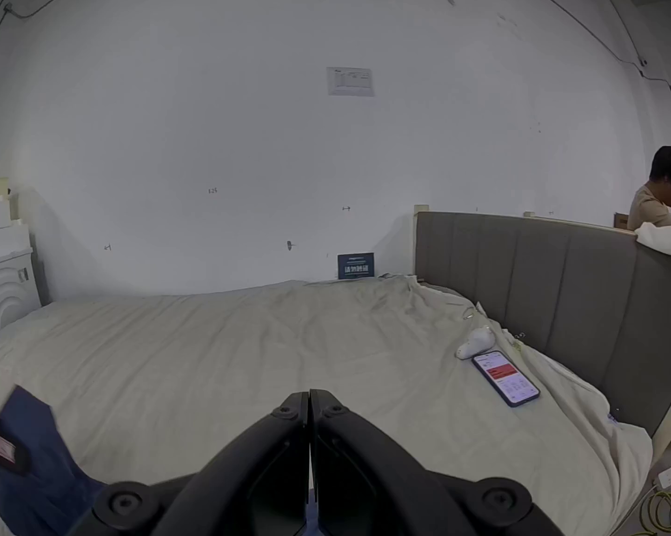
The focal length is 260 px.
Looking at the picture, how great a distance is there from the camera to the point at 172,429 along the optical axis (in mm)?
331

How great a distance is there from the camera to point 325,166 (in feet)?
3.794

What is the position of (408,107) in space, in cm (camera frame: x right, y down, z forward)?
(38.2, -80.8, 115.1)

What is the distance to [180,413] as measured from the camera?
372 mm

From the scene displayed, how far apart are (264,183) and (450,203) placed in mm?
935

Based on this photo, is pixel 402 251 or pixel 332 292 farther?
pixel 402 251

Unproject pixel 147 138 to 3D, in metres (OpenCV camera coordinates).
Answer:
(-0.906, -0.654, 0.975)

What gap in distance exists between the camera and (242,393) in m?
0.445

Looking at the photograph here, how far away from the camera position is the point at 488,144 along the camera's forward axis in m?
1.253

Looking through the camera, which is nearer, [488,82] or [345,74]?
[345,74]

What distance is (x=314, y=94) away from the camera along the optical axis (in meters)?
1.073

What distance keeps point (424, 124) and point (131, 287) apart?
5.692ft

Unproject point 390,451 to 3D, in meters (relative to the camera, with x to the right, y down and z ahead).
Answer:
(0.016, 0.051, 0.061)

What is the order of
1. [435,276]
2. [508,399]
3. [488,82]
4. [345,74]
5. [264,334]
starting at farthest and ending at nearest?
1. [488,82]
2. [345,74]
3. [435,276]
4. [264,334]
5. [508,399]

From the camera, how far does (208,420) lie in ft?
1.202

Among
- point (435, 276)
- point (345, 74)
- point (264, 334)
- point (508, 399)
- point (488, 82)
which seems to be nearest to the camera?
point (508, 399)

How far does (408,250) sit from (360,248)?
255 millimetres

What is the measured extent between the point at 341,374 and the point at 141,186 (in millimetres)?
1252

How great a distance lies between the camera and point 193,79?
37.44 inches

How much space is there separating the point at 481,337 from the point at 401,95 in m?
1.182

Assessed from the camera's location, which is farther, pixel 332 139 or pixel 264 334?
pixel 332 139

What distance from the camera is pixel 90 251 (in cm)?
101.9

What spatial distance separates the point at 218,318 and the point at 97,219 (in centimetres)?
99.3
